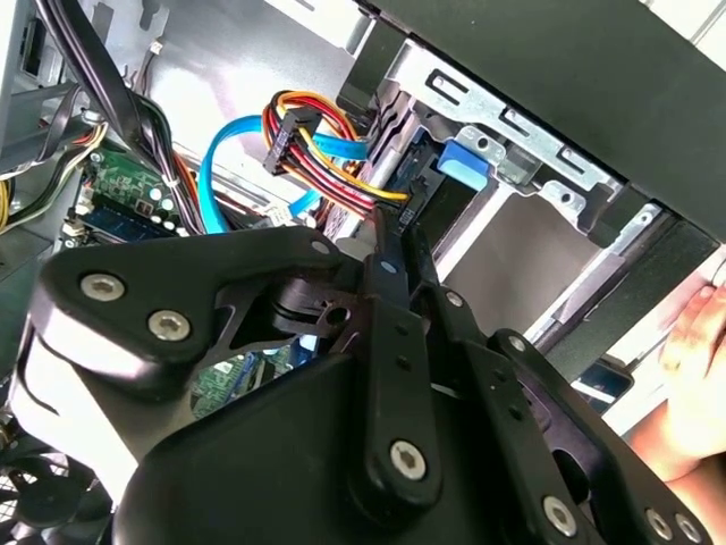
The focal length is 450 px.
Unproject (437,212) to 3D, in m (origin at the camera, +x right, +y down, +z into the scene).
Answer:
(0.027, -0.021, 0.162)

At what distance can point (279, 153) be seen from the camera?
146 millimetres

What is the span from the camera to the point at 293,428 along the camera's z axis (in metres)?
0.07

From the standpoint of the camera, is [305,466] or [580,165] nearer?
[305,466]

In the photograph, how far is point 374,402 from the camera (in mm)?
72

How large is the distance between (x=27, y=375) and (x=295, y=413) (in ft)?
0.15

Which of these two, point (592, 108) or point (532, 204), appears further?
point (532, 204)

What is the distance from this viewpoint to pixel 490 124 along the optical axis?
131mm

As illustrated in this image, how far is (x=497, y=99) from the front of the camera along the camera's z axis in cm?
12.6

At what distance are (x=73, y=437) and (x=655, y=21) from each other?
0.16 m

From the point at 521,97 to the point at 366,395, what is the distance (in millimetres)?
95

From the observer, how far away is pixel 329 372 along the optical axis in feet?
0.27

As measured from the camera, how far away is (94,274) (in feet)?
0.24

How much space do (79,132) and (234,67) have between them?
0.321 feet

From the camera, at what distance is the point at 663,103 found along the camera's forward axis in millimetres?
123

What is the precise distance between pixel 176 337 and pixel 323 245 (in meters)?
0.05

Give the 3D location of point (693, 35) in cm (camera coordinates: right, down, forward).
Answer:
(19.6, -13.8, 26.3)

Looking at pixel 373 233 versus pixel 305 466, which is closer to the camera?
pixel 305 466

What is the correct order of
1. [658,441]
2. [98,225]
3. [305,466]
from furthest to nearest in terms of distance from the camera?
[658,441], [98,225], [305,466]

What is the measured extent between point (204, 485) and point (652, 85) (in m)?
0.14

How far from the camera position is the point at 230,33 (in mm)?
269

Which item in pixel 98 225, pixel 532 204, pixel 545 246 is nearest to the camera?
pixel 545 246

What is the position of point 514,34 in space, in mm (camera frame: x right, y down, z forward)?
(40, -61, 116)
